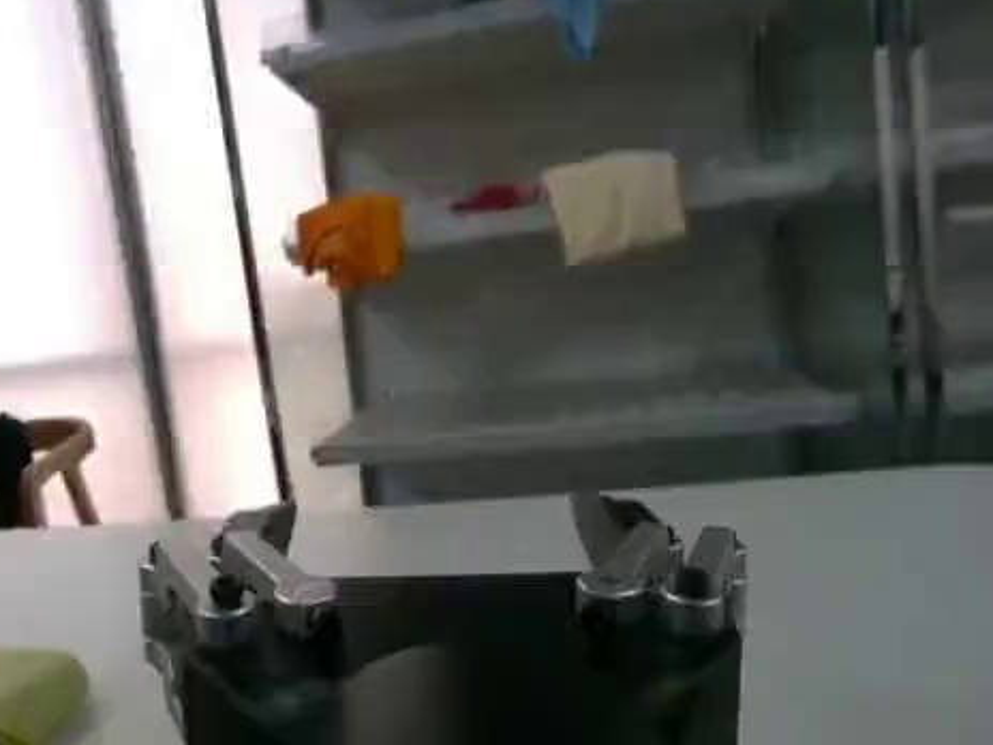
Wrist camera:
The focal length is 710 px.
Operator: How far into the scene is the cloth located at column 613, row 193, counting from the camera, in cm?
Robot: around 111.8 cm
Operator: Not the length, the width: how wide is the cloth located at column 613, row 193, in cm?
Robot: around 19.2 cm
